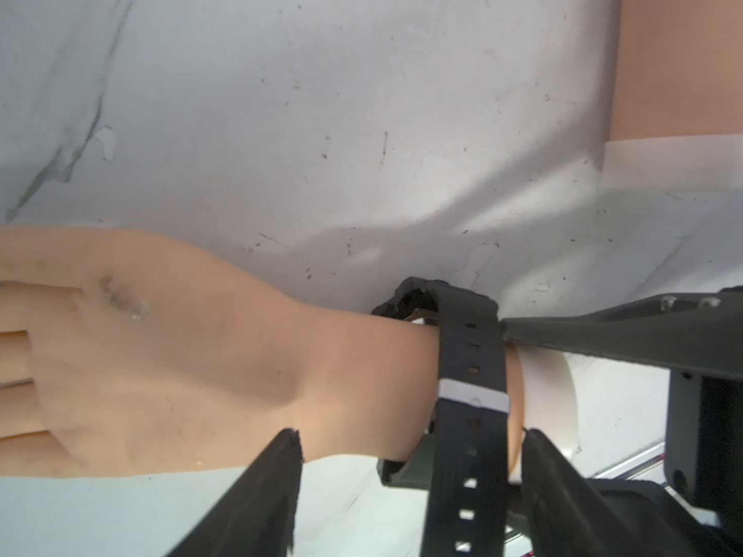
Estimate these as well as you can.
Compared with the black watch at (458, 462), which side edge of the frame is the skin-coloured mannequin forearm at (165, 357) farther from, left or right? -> Right.
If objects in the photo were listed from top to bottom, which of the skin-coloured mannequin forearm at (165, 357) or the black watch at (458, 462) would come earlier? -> The skin-coloured mannequin forearm.
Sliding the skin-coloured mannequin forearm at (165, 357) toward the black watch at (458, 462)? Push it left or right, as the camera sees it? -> Right.
